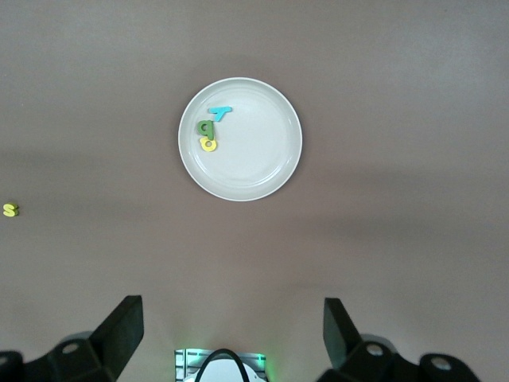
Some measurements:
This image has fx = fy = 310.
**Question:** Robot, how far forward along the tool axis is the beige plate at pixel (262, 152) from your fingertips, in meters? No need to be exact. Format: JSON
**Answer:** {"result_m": 0.36}

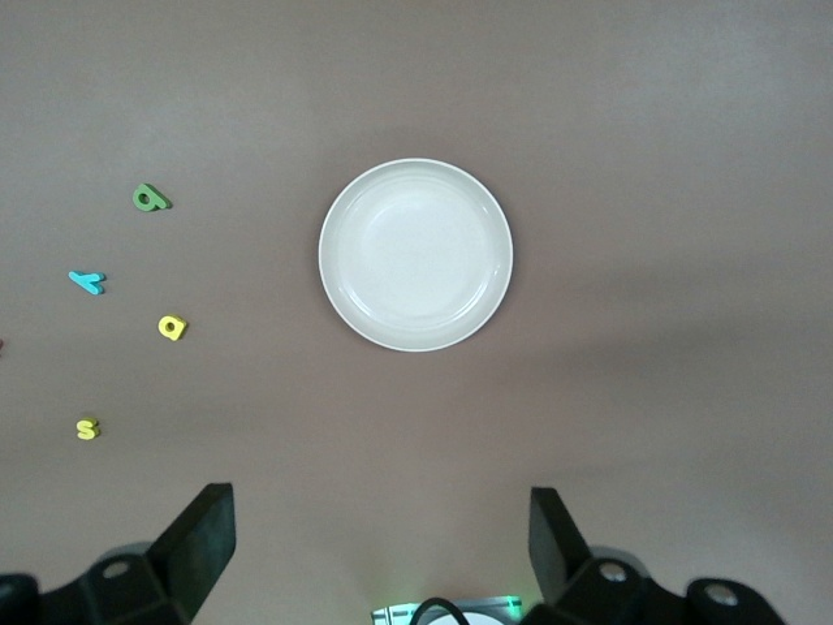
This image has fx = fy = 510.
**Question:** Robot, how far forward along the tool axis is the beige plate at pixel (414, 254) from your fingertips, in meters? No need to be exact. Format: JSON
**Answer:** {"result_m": 0.38}

